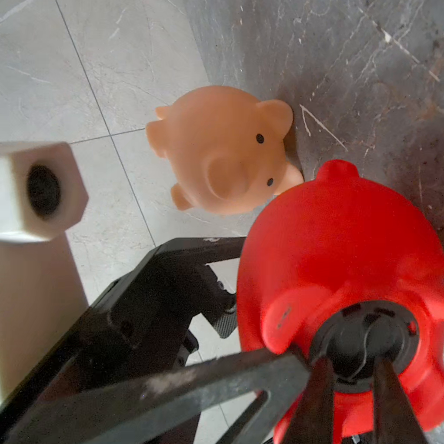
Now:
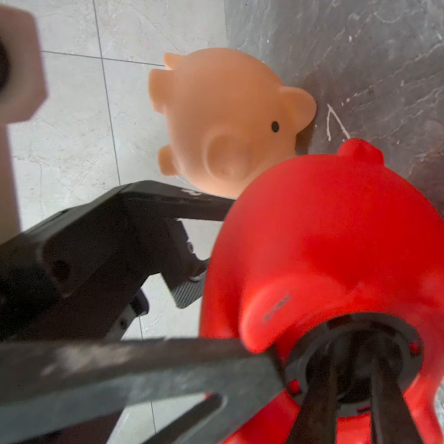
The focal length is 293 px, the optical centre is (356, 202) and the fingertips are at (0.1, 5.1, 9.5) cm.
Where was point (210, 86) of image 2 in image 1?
[197, 122]
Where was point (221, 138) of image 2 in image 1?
[215, 162]
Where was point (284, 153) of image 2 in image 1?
[275, 160]
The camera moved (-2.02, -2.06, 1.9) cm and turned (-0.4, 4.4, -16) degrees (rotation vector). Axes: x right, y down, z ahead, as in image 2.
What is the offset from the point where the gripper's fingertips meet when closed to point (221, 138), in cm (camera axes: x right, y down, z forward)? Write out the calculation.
In image 1: (215, 162)
Lens distortion: small
Without the rotation = (215, 162) rotated by (0.4, -4.4, 16) degrees = (204, 116)
Disparity in y = 116 - 138 = -22 px
Pixels from centre = 116 - 202 = -86 px
Depth = (focal length × move down - pixels from centre × move ahead) / disparity = (293 × (-2.06) - (-86) × 1.9) / (-22) = (-603.58 - (-163.4)) / (-22) = -440.18 / (-22) = 20.0 cm
Right of the camera ≈ -9.2 cm
Down from the camera ≈ -4.1 cm
Offset = (right, down, depth) - fingertips = (-9.2, -4.1, 20.0) - (0.1, 5.1, 9.5) = (-9.3, -9.2, 10.5) cm
Between the fingers? no
